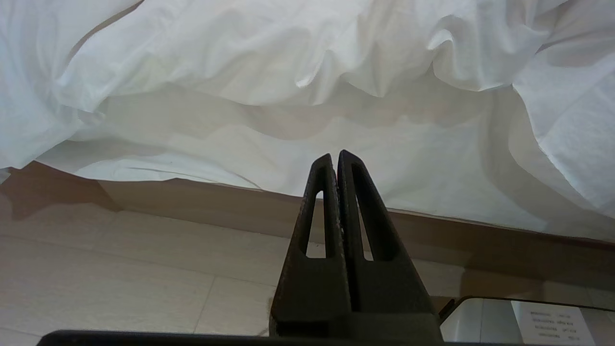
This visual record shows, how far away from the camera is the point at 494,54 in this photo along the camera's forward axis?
290 millimetres

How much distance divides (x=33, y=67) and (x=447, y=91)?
0.479m

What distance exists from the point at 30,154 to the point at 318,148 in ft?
1.394

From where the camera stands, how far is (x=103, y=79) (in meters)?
0.360

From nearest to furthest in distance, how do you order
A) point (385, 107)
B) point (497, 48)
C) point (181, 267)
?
point (497, 48), point (385, 107), point (181, 267)

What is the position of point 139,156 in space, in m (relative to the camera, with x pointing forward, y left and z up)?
(0.570, 0.308, 0.037)

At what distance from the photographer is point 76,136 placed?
52.8cm

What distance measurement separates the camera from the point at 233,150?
49.0 cm

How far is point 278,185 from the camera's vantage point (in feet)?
1.656

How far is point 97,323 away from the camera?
0.690m

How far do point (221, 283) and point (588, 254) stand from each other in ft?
2.425

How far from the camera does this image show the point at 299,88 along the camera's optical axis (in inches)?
13.38

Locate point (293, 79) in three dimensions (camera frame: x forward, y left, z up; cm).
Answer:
(33.9, 1.6, 10.6)

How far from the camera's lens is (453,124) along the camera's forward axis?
38.5 cm

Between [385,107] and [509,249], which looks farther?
[509,249]

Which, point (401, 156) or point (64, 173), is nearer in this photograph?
point (401, 156)

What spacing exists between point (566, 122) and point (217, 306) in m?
0.701

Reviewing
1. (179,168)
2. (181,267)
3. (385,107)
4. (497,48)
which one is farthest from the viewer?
(181,267)

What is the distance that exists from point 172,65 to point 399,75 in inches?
9.59

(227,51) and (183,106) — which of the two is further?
(183,106)

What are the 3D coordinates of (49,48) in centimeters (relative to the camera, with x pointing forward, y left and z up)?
(34.9, 29.1, 14.4)

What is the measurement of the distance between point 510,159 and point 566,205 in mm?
123

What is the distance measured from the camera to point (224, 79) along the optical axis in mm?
354
